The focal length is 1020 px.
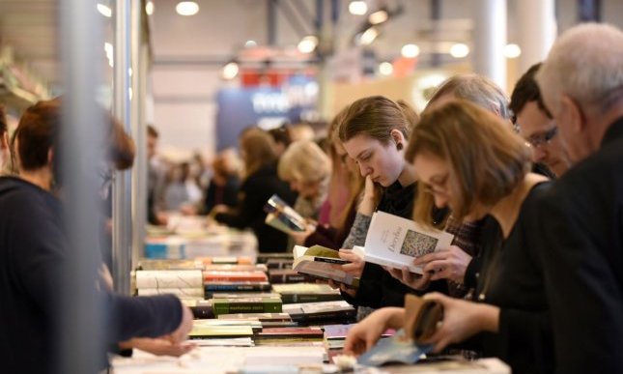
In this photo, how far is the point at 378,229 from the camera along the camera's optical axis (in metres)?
3.08

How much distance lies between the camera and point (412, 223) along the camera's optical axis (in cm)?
306

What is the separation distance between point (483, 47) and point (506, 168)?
5.69m

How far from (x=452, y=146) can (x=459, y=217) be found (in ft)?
0.66

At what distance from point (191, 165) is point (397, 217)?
16.9m

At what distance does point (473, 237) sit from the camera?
311 cm

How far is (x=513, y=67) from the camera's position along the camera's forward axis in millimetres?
9867

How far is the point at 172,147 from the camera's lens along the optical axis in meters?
23.6

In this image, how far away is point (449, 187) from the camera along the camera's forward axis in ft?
7.62

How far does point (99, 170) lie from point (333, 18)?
57.6 feet

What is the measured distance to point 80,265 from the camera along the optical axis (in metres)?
1.99

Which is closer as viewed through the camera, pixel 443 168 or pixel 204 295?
pixel 443 168

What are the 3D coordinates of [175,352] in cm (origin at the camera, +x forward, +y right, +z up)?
(270, -36, -44)

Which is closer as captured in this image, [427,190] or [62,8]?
[62,8]

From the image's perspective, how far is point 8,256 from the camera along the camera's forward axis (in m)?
2.27

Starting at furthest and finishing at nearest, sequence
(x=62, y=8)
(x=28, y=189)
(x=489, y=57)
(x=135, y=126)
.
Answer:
(x=489, y=57), (x=135, y=126), (x=28, y=189), (x=62, y=8)

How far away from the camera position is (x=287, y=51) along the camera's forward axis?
19.8 m

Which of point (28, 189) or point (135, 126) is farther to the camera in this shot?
point (135, 126)

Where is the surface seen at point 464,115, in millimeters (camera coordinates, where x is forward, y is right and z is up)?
(2326, 348, 163)

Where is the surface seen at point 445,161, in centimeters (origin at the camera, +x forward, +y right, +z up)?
(231, 30, 6)

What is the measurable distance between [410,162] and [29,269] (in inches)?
36.0

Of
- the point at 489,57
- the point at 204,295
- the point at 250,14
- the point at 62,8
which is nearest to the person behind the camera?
the point at 62,8

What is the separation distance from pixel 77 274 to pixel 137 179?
440cm
